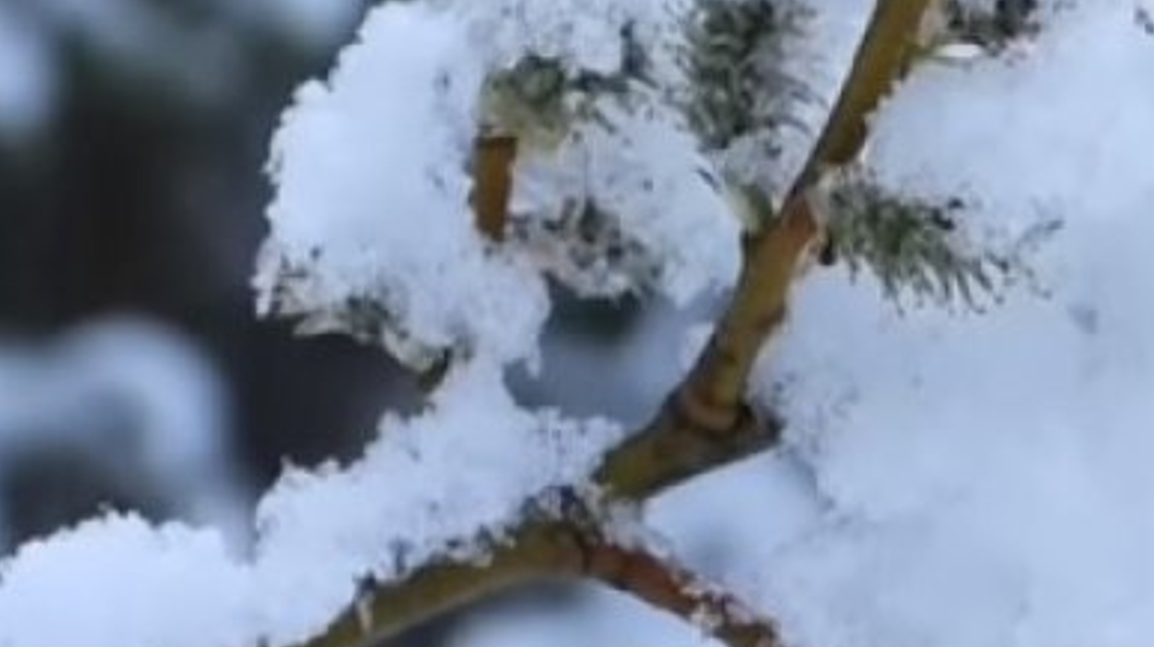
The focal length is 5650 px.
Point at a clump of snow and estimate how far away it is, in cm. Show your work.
Pixel: (395, 204)
Edge pixels: (371, 16), (427, 362)
Size in pixels = sqrt((427 - 371)^2 + (362 - 16)^2) = 351 px
Physical size ≈ 3.4 cm
Depth = focal length * physical size / size in pixels = 5650 * 3.4 / 351 = 54.7 cm
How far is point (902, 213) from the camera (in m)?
0.466
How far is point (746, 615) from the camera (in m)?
0.496
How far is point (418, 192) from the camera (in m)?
0.547
